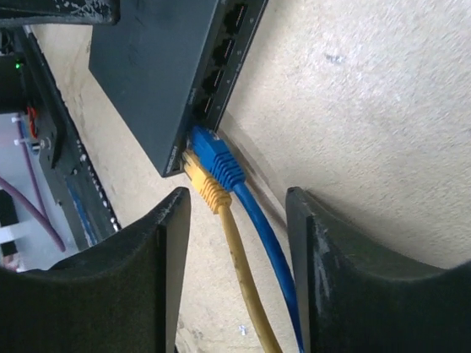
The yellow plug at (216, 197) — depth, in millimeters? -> 165 mm
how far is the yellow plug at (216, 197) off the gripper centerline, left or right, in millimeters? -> Left 10 mm
